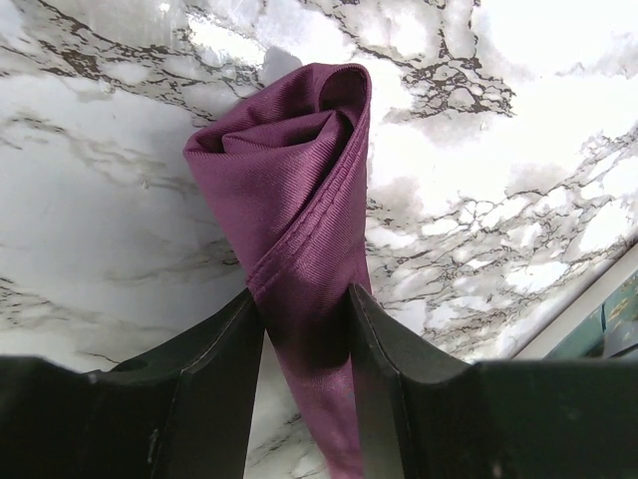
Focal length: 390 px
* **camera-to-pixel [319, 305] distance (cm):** 13.2
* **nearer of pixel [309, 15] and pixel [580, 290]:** pixel [309, 15]
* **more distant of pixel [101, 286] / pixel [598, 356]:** pixel [598, 356]
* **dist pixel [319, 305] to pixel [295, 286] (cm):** 1.3
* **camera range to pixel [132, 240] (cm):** 11.9
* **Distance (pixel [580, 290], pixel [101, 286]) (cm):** 34.7
